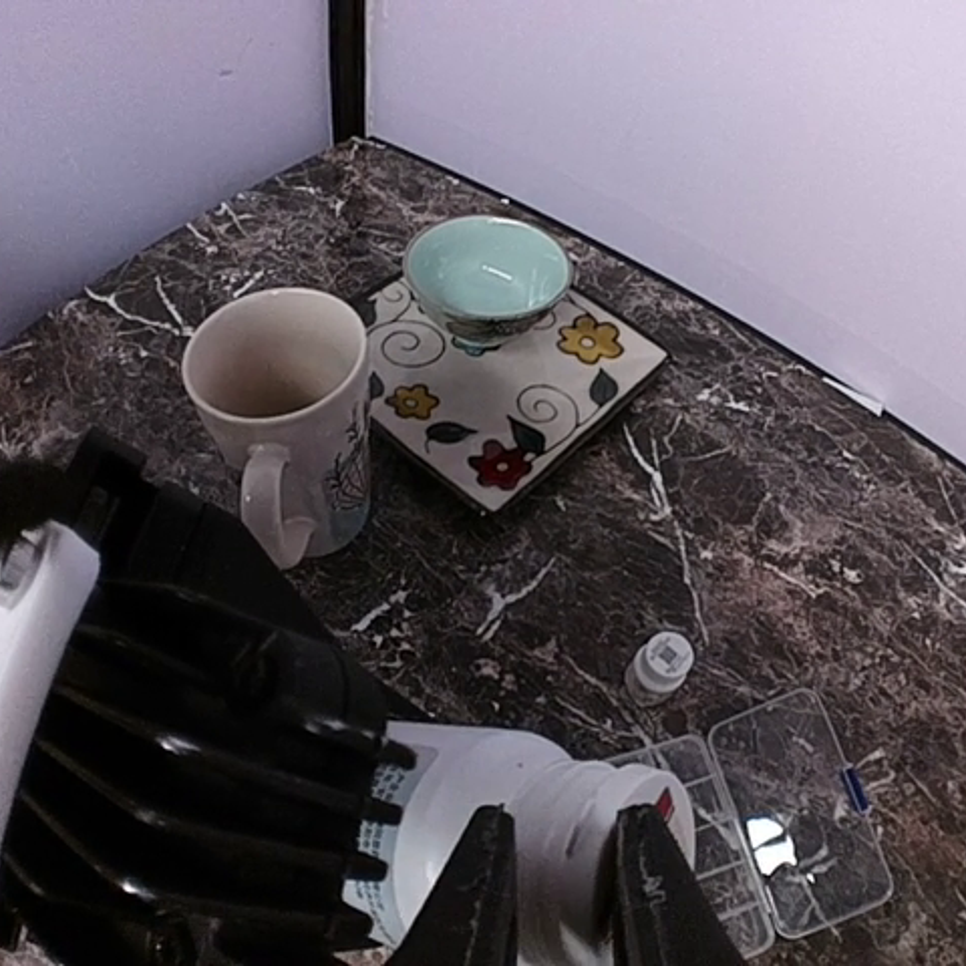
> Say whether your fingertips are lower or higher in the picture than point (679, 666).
lower
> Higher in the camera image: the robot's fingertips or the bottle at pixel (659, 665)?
the bottle at pixel (659, 665)
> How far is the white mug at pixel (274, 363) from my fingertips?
around 314 mm
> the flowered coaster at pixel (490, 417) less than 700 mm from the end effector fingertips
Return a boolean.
true
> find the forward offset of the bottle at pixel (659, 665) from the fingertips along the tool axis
around 205 mm
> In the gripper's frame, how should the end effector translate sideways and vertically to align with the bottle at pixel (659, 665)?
47 mm to the right, 141 mm down
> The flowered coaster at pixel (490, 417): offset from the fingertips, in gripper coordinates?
51 mm to the left, 72 mm down, 378 mm forward
